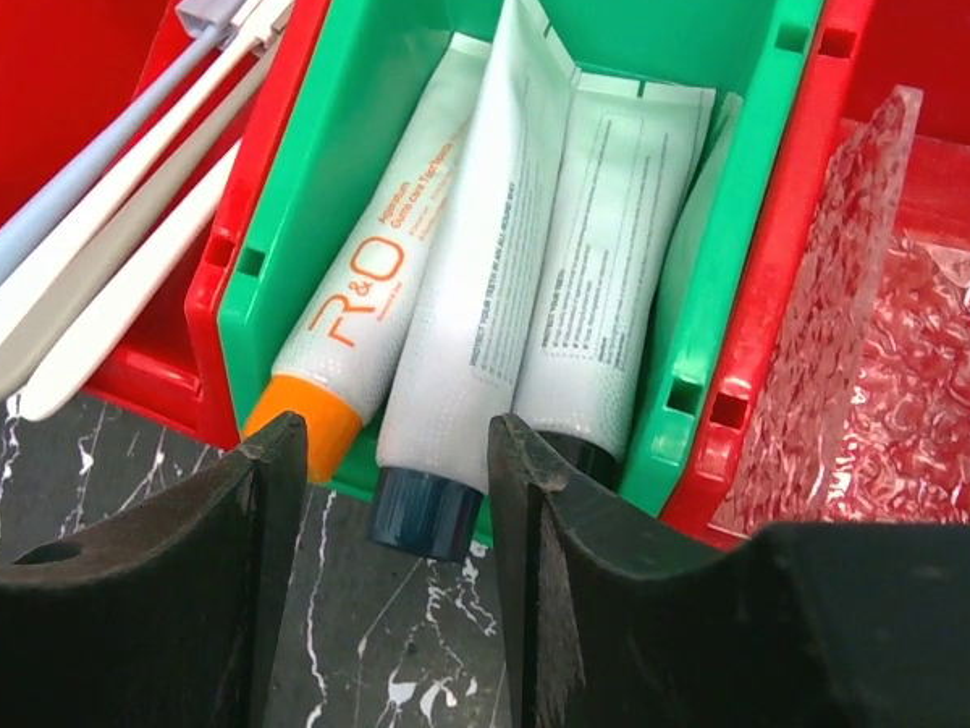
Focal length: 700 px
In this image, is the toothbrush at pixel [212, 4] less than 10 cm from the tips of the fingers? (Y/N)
N
